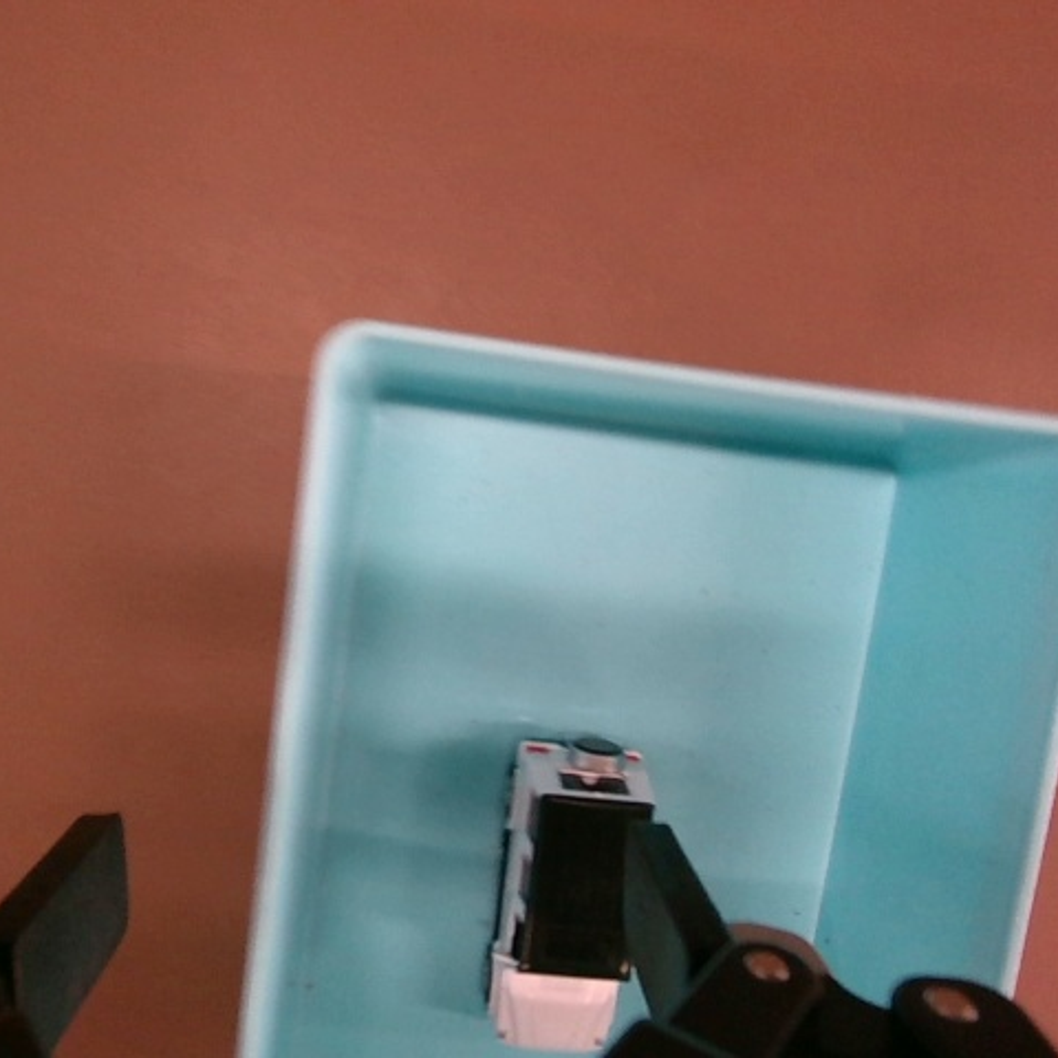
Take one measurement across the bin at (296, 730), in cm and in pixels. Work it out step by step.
Actual span ≈ 24.6 cm
Edge pixels: (279, 687), (1052, 787)
Span in pixels = √((1052 − 279)² + (787 − 687)²) = 779 px
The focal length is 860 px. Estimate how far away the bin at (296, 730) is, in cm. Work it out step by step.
Distance from the camera = focal length × actual span ÷ span in pixels = 860 × 24.6 ÷ 779 = 27.2 cm
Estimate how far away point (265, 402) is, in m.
0.345
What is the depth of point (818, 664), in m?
0.362
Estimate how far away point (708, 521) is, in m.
0.355
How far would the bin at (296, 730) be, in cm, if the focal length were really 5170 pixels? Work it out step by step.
Distance from the camera = focal length × actual span ÷ span in pixels = 5170 × 24.6 ÷ 779 = 163.3 cm
